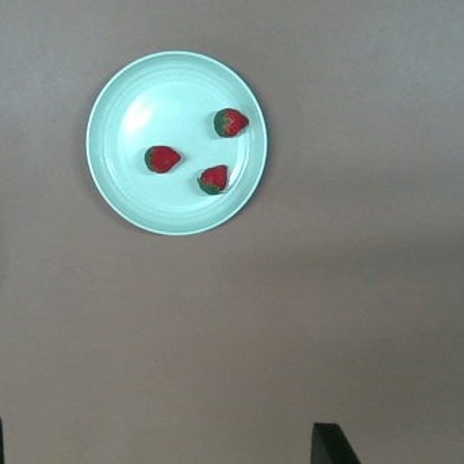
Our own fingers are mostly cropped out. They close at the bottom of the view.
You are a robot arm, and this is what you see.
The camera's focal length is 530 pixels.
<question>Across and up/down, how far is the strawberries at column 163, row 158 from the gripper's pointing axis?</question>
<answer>left 0.8 inches, up 5.1 inches</answer>
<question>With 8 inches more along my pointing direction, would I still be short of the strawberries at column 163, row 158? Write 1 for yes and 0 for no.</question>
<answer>1</answer>
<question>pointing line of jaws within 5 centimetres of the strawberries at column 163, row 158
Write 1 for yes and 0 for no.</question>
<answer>0</answer>
